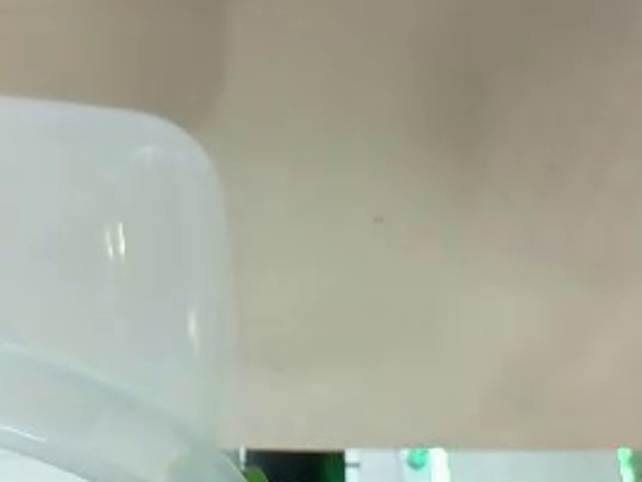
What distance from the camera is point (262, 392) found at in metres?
0.41

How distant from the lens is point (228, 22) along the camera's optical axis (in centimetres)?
29.2

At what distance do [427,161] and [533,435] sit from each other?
7.03 inches

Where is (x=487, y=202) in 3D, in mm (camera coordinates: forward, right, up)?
(342, 66, 16)

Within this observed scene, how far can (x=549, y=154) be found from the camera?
1.077 feet

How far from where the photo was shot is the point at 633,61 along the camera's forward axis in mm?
304

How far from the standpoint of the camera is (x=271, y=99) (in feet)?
1.02

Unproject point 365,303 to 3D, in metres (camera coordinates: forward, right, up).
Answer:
(0.373, 0.019, -0.026)

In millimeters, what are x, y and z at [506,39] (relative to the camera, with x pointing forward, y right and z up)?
(299, 66, 71)

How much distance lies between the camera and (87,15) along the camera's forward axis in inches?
11.33

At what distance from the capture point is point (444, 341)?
38.8 cm

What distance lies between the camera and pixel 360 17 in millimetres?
293

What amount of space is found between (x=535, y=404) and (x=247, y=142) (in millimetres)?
201

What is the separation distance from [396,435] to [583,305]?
4.60 inches

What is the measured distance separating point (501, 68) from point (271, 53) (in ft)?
0.27

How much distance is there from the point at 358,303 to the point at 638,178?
12.9cm

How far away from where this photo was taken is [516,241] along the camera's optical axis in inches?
13.92

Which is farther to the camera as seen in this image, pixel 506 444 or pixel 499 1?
pixel 506 444

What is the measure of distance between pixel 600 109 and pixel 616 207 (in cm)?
4.8
